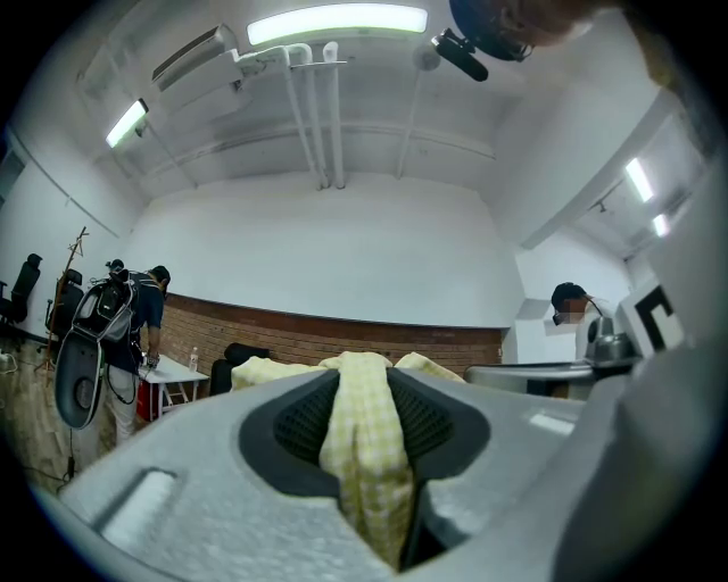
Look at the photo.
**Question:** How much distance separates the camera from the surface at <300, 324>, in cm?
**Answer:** Approx. 133.1 centimetres

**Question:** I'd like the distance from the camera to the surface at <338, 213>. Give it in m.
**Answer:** Approx. 1.556 metres

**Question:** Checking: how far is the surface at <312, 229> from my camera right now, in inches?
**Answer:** Approx. 58.5 inches

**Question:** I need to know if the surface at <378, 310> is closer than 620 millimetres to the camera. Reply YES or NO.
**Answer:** NO

